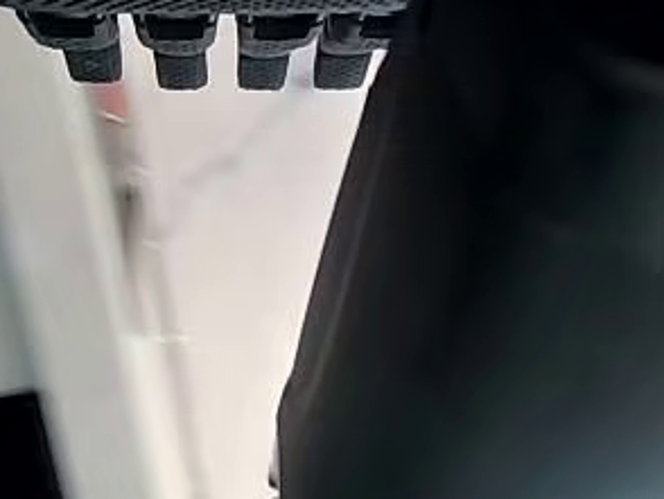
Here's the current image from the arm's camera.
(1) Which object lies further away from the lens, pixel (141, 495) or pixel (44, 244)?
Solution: pixel (141, 495)
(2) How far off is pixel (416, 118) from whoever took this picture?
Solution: roughly 55 millimeters
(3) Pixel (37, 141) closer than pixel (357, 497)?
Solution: no
